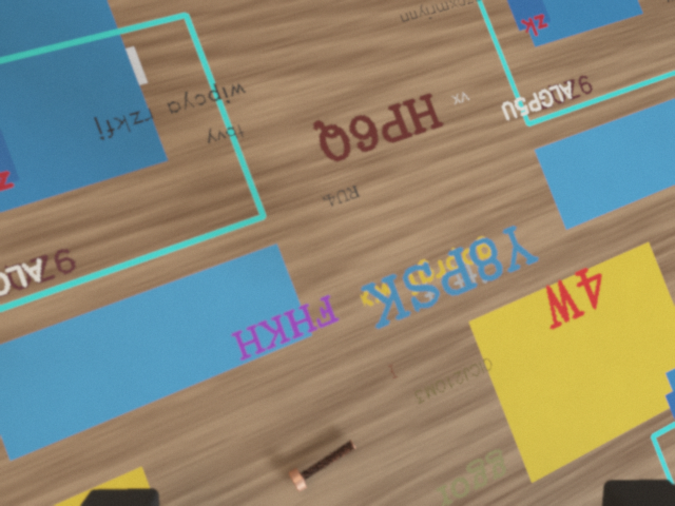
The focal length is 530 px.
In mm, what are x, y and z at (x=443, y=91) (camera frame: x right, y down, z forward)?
(32, -50, 163)

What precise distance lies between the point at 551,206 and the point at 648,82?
0.059m

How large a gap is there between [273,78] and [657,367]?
149 millimetres

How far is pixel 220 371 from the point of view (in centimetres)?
14.0

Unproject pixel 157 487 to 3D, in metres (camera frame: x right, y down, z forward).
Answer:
(-0.045, 0.059, 0.134)

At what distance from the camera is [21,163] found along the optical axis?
135mm

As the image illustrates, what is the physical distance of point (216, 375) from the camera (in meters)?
0.140

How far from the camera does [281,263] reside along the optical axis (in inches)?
5.76

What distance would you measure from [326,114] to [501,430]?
10.5 centimetres

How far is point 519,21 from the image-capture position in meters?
0.171

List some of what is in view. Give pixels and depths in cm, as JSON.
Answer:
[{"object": "bolt", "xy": [319, 466], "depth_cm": 13.9}]

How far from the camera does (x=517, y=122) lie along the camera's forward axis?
16.7cm

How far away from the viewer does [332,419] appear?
14.5 centimetres

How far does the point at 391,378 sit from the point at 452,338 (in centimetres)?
2.2

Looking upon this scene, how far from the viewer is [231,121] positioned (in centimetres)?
14.8

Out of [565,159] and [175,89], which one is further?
[565,159]

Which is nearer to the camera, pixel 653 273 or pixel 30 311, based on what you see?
pixel 30 311
